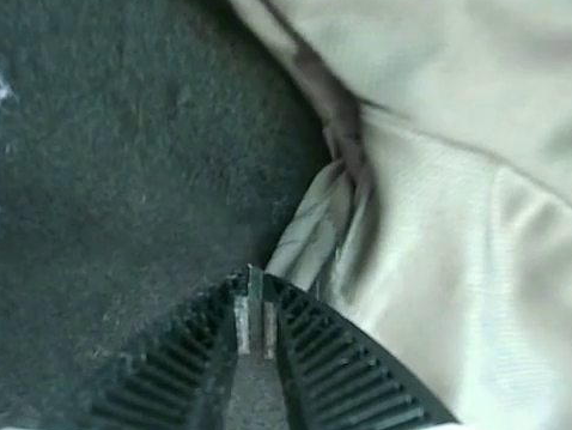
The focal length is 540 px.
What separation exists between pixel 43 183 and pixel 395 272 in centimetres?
8.8

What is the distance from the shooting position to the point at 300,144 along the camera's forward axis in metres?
0.133

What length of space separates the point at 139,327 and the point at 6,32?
77 millimetres

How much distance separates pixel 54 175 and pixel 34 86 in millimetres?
21

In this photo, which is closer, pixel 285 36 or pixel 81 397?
pixel 81 397

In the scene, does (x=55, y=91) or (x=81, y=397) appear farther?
(x=55, y=91)

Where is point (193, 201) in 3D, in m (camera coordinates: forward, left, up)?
(0.136, 0.023, 0.003)

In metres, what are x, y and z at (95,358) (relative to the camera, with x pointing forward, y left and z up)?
(0.145, 0.050, -0.038)

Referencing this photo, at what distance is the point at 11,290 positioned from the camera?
138 millimetres

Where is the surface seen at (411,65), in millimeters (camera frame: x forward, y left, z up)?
(120, -28, 34)

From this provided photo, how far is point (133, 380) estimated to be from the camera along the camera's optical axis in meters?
0.094

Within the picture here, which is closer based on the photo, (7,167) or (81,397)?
(81,397)

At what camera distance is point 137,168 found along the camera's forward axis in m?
0.132

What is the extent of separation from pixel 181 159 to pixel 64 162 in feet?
0.090

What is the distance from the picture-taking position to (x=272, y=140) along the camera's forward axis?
0.436ft

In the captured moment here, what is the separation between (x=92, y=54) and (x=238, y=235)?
5.5cm

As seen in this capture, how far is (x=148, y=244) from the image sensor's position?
0.138m

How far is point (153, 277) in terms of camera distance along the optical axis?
140mm

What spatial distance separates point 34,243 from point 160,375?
0.060 metres

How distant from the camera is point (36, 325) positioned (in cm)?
14.1

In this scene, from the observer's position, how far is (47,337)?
142mm
